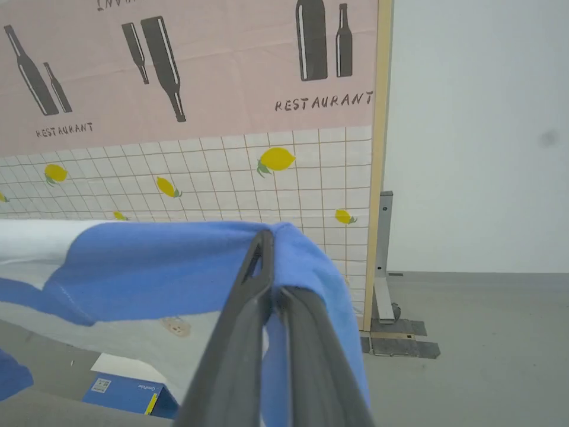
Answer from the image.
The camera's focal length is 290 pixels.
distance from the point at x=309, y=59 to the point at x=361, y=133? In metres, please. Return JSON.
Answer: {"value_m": 0.160}
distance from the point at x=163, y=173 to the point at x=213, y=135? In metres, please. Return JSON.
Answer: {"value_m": 0.170}
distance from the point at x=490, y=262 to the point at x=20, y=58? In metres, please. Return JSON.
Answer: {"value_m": 1.294}
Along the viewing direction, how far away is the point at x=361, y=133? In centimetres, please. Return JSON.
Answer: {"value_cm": 54.6}
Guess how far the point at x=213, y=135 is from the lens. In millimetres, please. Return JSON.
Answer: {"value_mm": 597}
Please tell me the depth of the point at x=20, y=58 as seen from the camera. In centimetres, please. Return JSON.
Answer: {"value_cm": 55.8}
